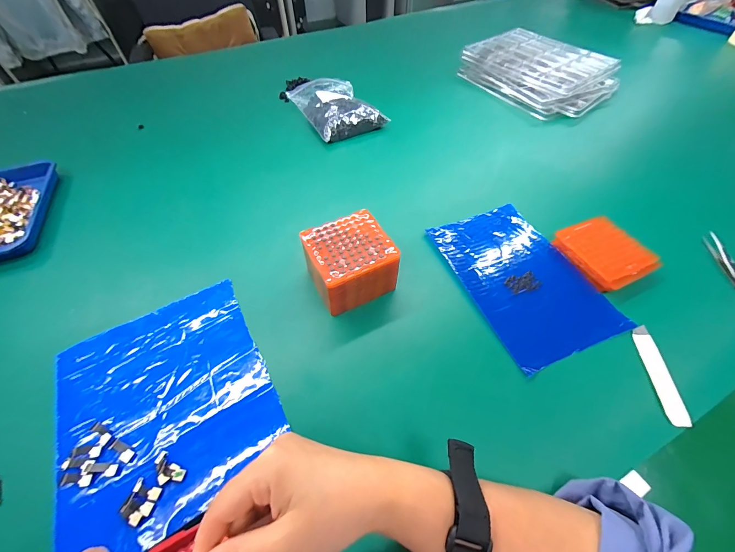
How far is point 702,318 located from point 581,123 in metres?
0.444

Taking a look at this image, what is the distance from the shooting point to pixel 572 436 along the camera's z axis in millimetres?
297

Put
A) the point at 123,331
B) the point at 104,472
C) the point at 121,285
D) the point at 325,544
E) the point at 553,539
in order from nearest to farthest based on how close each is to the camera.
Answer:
the point at 325,544 → the point at 553,539 → the point at 104,472 → the point at 123,331 → the point at 121,285

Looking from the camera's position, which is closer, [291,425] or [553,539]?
[553,539]

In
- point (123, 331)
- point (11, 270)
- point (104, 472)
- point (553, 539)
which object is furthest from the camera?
point (11, 270)

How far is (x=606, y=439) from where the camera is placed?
0.292 m

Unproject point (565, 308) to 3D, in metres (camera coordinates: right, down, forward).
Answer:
(0.234, 0.038, 0.371)

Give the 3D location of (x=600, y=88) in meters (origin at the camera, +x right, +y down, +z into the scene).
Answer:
(0.475, -0.381, 0.640)

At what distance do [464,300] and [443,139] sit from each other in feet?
1.205

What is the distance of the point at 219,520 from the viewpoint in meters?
0.180

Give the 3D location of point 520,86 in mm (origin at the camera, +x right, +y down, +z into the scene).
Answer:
(316, -390, 648)

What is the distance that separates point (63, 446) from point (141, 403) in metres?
0.073

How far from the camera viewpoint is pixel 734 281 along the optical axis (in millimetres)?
378

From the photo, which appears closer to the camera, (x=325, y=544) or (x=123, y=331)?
(x=325, y=544)

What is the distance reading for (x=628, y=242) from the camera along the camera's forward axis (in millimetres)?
395

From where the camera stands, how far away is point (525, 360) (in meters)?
0.336

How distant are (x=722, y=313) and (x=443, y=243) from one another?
12.80 inches

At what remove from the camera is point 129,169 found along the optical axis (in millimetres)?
681

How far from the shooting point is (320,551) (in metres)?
0.171

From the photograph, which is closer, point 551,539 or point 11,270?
point 551,539

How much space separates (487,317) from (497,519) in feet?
0.673

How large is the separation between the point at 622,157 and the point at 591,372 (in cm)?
45.1

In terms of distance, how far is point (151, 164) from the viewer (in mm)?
742
